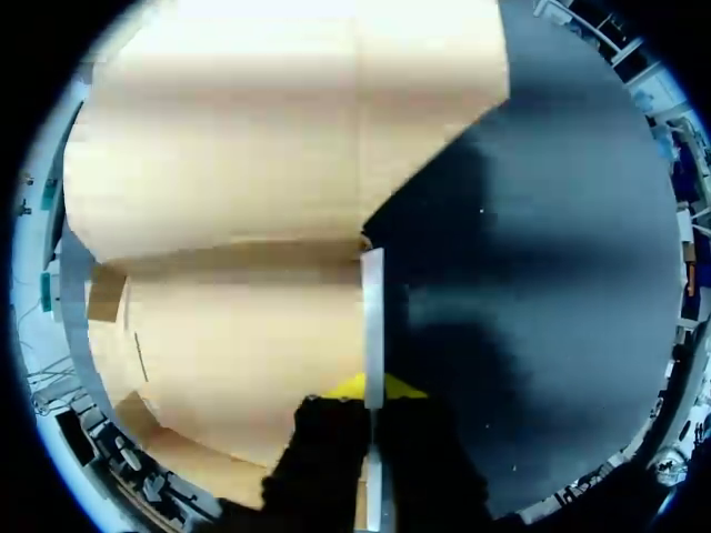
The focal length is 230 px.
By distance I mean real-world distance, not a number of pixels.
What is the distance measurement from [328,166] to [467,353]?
0.119m

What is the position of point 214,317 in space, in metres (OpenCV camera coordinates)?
(-0.090, 0.018, 0.111)

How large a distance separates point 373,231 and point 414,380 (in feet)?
0.251

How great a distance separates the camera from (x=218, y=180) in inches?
4.20

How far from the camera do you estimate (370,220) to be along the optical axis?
10.7 cm

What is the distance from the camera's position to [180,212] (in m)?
0.109

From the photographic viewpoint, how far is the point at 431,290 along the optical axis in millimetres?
108

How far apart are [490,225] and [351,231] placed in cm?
7.0

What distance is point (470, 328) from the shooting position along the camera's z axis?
10.8cm

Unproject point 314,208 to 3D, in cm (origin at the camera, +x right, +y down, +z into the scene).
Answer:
(-2.8, -3.7, 10.7)

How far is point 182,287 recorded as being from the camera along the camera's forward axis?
111 mm

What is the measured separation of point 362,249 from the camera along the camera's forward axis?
0.106m

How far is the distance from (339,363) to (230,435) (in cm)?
10.7

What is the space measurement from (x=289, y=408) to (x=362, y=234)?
10.1cm

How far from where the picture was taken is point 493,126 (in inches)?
4.01

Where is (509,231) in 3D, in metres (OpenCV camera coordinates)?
(0.072, -0.028, 0.105)

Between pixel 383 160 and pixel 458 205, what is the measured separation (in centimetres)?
4.4

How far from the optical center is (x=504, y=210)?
105mm
